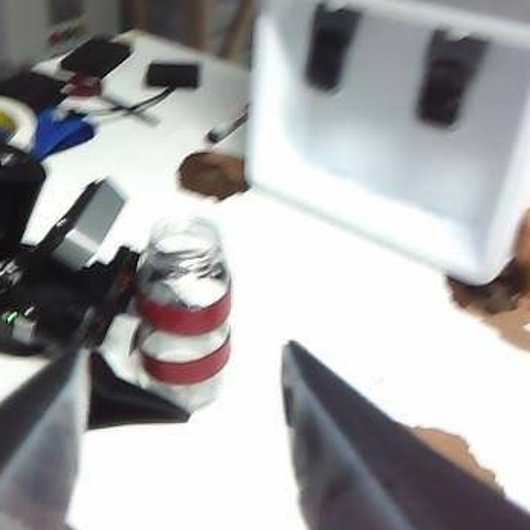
Input: How long is it, the bottle at (182, 342)?
Output: 13.0cm.
Input: Can I get the width of the bottle at (182, 342)?
Output: About 5.6cm.
Input: What's the distance from my viewpoint to the bottle at (182, 342)?
Output: 43.6cm.
